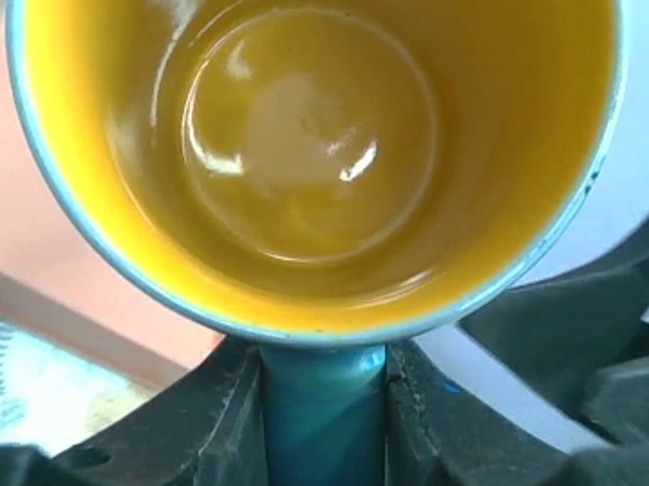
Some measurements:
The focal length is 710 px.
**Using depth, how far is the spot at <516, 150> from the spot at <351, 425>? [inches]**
Approx. 2.2 inches

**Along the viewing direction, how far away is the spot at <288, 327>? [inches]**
Approx. 3.9 inches

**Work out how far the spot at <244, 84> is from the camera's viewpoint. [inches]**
Approx. 5.8 inches

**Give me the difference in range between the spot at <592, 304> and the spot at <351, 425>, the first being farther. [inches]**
Approx. 5.7 inches

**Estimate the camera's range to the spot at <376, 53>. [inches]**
Approx. 5.8 inches

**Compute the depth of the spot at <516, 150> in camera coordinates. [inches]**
Approx. 4.9 inches

